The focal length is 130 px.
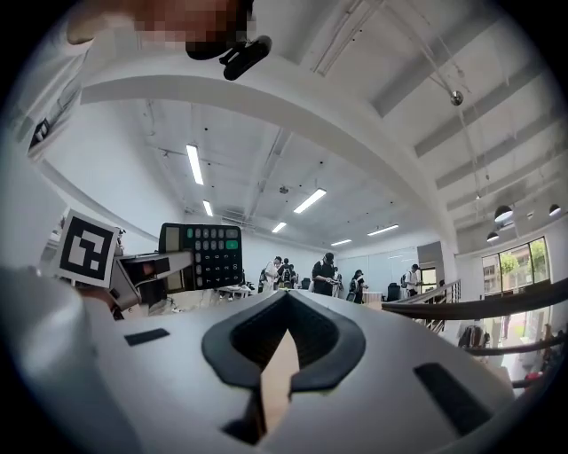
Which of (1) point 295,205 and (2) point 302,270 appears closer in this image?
(1) point 295,205

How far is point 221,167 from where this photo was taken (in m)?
3.154

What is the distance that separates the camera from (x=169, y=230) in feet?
0.585

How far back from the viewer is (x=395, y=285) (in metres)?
3.918

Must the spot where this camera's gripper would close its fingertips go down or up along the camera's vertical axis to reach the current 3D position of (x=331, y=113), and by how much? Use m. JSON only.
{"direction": "up", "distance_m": 0.989}

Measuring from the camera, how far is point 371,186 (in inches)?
134.51

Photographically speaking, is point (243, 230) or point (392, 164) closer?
point (392, 164)

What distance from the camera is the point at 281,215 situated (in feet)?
19.444

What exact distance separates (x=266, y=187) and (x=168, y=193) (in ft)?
11.302

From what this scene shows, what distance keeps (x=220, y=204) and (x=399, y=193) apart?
5.595 metres

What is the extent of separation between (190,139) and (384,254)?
7.404m

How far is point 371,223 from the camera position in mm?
5414

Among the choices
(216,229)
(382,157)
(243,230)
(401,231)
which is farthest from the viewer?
(243,230)

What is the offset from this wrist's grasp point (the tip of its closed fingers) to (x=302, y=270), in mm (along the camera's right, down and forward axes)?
(739, 2248, 6497)

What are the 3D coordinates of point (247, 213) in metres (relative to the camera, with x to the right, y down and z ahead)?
(-1.738, -0.531, 5.609)

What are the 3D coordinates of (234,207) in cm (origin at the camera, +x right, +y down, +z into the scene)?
(-214.3, -75.3, 520.2)

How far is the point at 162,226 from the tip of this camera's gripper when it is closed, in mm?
212

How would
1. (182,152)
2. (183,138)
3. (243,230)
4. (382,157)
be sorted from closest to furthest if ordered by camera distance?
(382,157), (183,138), (182,152), (243,230)

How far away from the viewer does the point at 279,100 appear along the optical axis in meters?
0.708

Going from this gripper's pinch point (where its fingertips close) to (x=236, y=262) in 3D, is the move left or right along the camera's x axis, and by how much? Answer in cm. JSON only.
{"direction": "left", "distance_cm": 9.1}

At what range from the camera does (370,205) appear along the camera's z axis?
4231 millimetres

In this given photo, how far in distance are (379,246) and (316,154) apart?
4782mm

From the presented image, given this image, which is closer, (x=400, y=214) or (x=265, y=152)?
(x=265, y=152)

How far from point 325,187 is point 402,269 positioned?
4.270 m

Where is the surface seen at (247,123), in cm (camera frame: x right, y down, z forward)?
(-74.5, -187.5, 206.9)

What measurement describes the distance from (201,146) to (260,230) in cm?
440.6

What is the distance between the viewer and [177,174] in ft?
11.008
